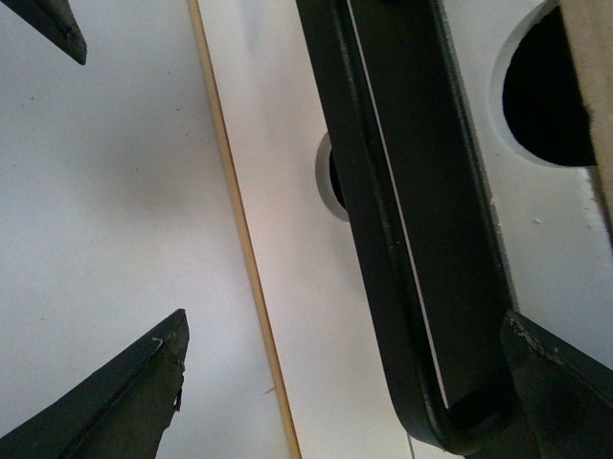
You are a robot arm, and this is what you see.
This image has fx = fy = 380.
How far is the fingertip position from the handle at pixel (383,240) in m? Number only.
0.025
